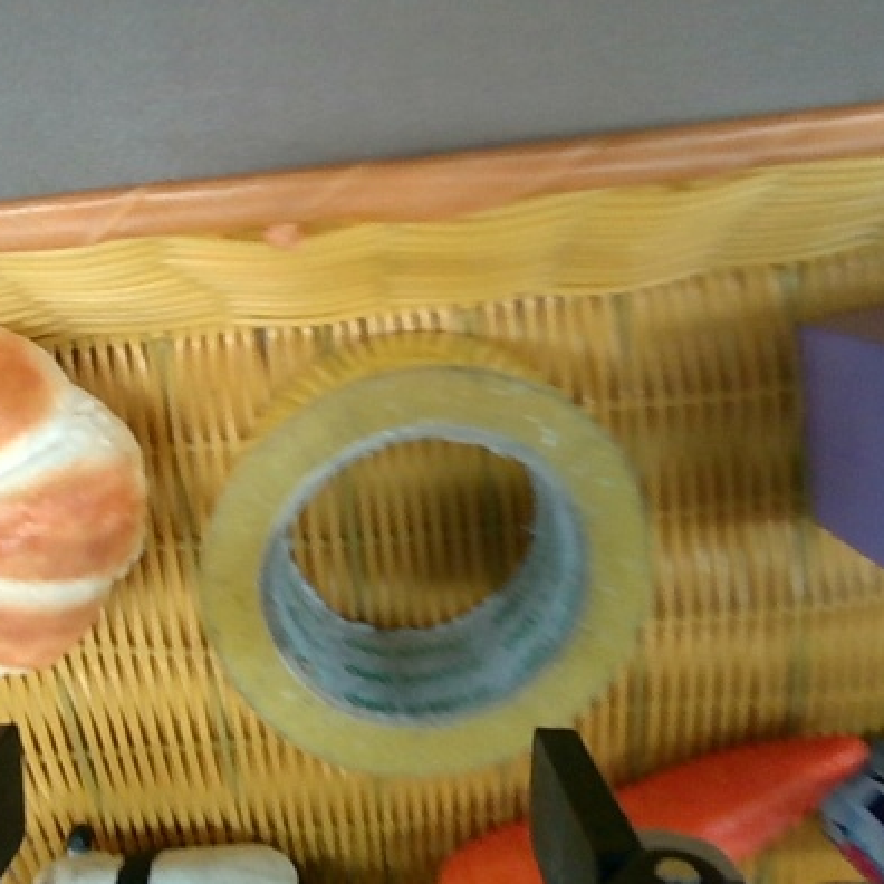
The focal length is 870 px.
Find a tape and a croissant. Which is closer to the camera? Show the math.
Tape: pixel (449, 697), depth ~ 23.6 cm
Croissant: pixel (27, 469), depth ~ 21.0 cm
Comparison: 21.0 < 23.6
Answer: croissant
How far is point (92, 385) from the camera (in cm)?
25.3
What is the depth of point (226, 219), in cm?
18.4
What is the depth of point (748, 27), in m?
0.227
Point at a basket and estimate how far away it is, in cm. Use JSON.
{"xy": [648, 268], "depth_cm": 22.9}
